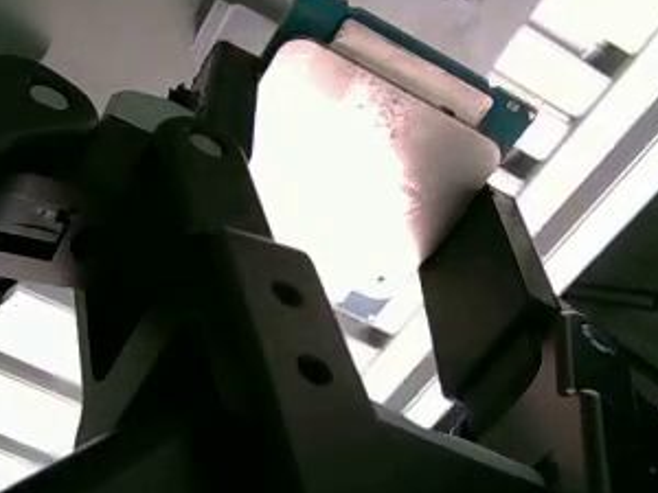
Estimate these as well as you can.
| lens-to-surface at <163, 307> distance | 96 millimetres. |
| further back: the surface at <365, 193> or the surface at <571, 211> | The surface at <571, 211>. |
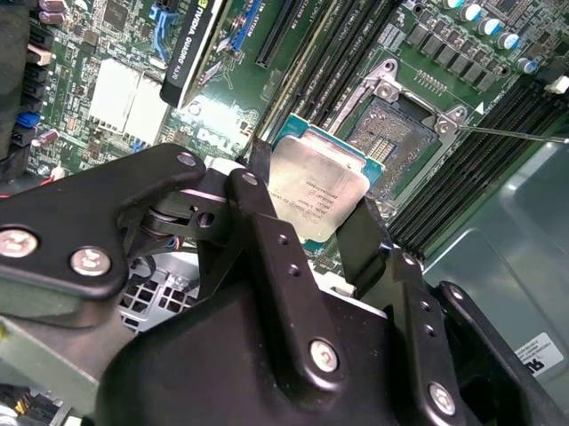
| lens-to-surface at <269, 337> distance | 68 millimetres. |
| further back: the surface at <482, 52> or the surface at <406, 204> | The surface at <406, 204>. |
